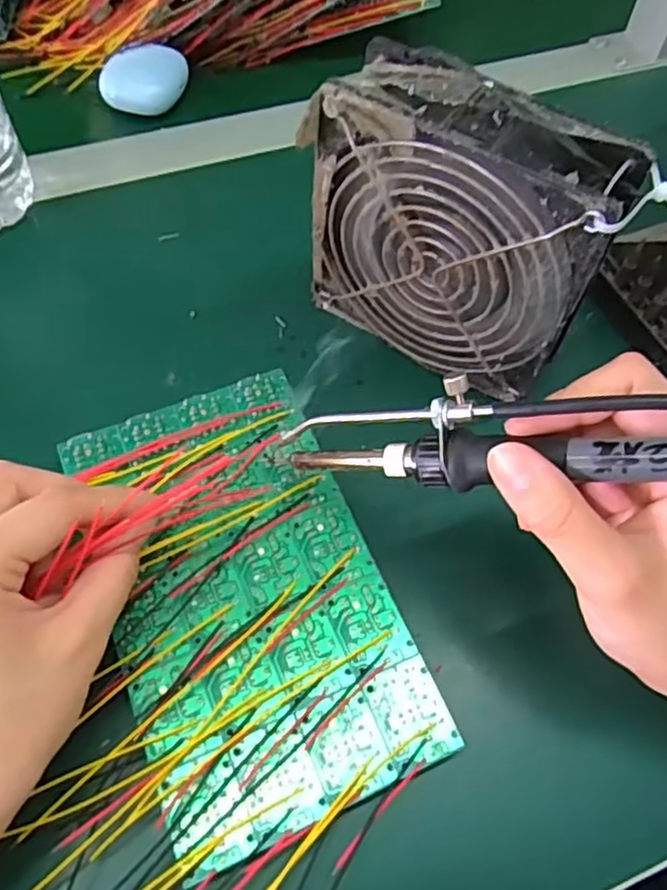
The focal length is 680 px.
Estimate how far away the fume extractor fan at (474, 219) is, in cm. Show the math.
Opposite edges: (295, 137), (594, 276)
Real size ≈ 14.1 cm
Apparent size = √((594 − 295)² + (276 − 137)²) = 330 px
Depth = focal length × real size / apparent size = 680 × 14.1 / 330 = 29.1 cm
